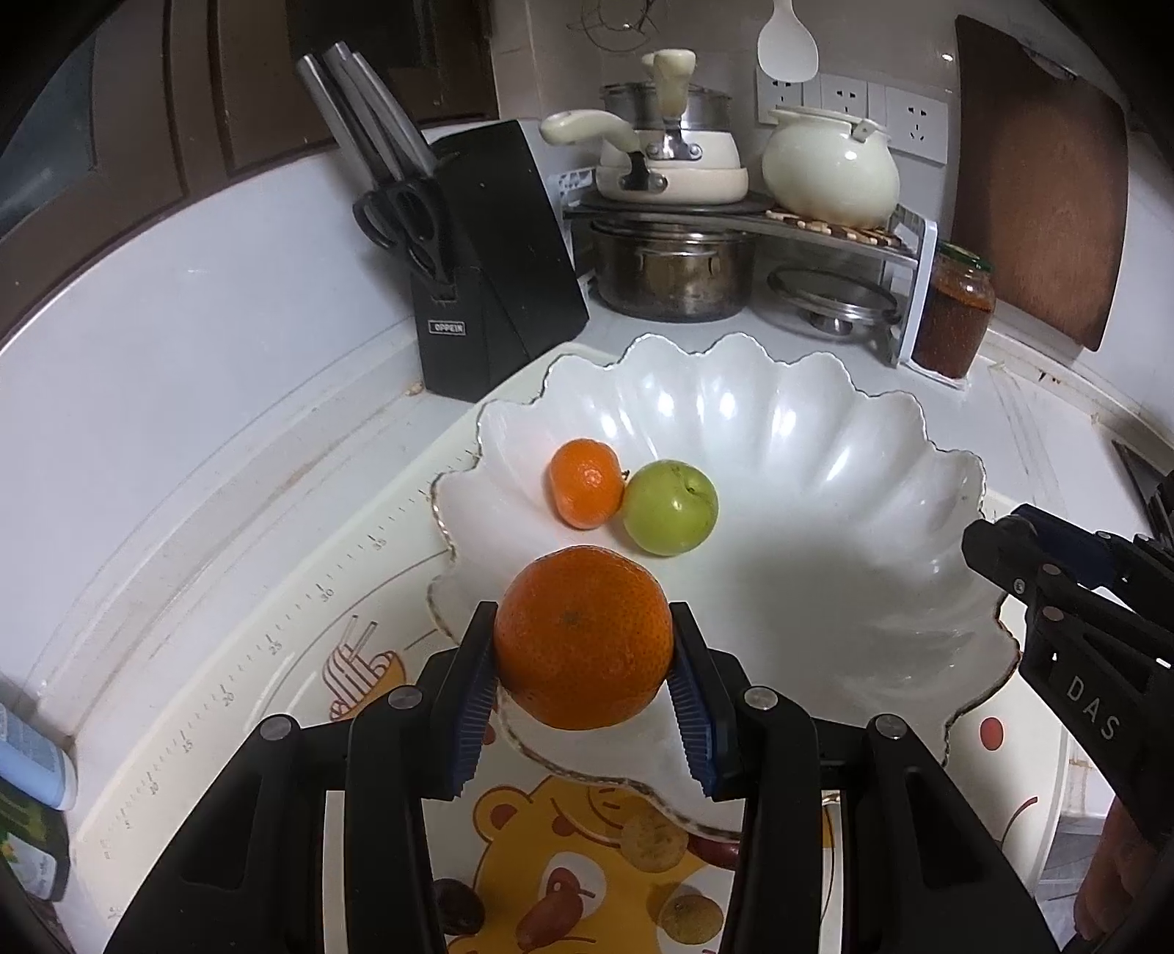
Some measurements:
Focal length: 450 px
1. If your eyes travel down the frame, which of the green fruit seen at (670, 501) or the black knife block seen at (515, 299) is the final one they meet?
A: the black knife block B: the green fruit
B: the green fruit
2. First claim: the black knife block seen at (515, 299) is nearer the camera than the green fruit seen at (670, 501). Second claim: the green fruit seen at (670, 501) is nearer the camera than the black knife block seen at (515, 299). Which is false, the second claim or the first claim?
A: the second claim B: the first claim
B: the first claim
